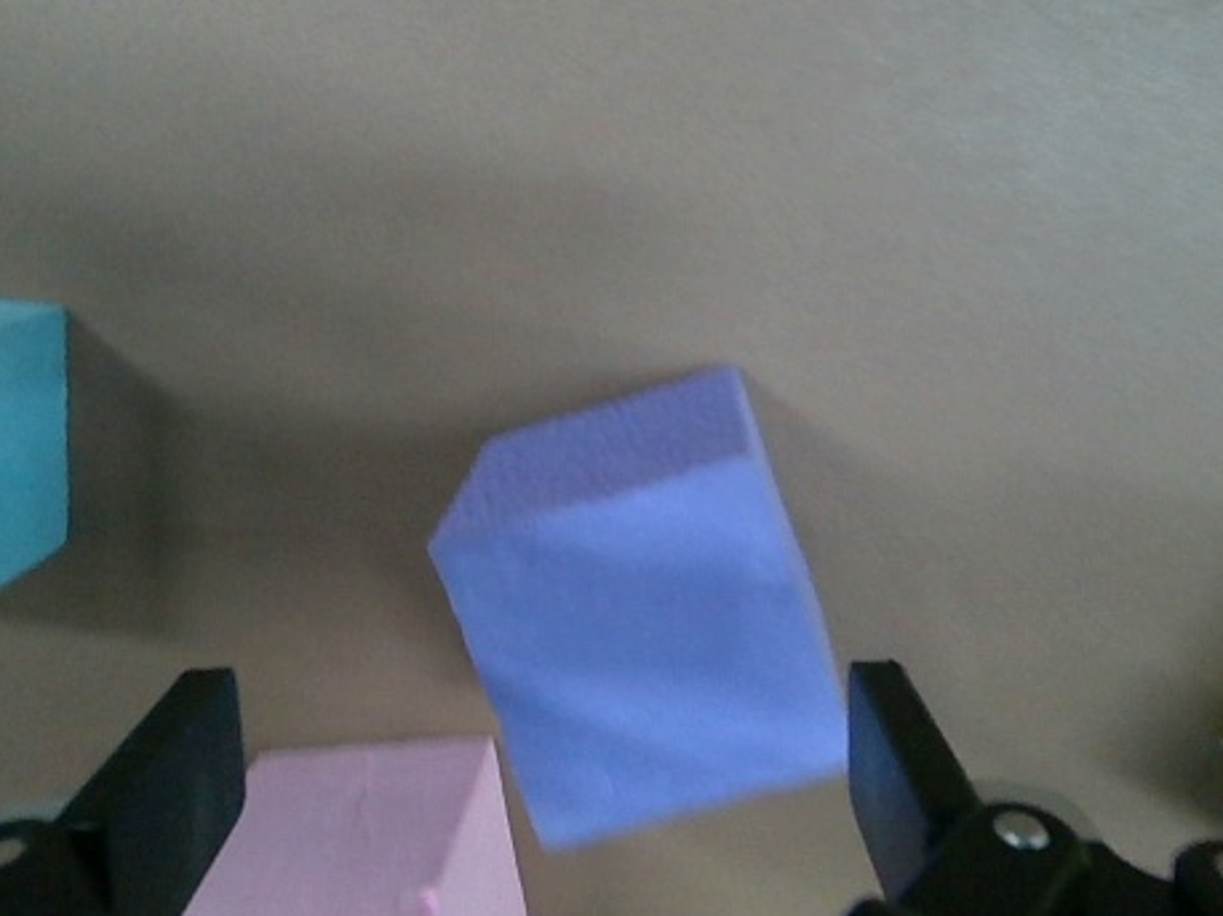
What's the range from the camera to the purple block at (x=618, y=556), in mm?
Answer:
The depth is 166 millimetres.
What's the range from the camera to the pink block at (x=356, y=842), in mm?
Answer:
The depth is 215 millimetres.
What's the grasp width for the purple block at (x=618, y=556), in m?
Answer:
Around 0.055 metres, I'd say.
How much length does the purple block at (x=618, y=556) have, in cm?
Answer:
7.9 centimetres.
